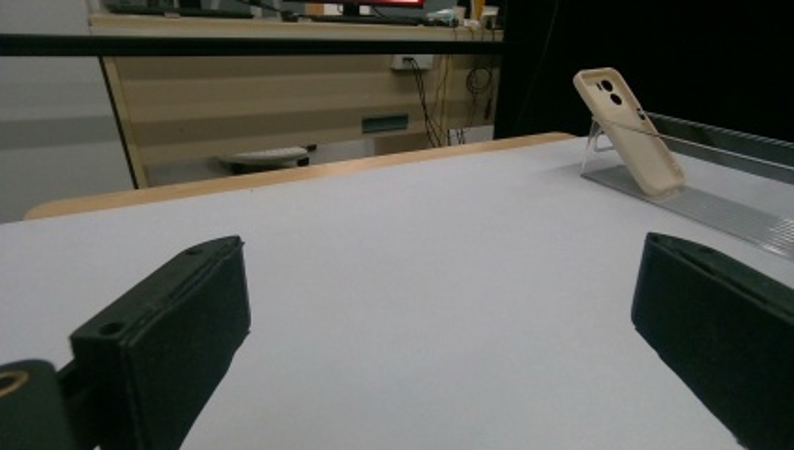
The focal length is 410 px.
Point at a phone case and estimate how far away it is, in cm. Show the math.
Pixel: (607, 96)
Opposite edges: (590, 69), (669, 192)
Span in the image = sqrt((669 - 590)^2 + (192 - 69)^2) = 146 px
Real span ≈ 17.5 cm
Distance from the camera = focal length * real span / span in the image = 410 * 17.5 / 146 = 49.1 cm
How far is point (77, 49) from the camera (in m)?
0.834
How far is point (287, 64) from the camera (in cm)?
136.1
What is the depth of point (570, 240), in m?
0.352
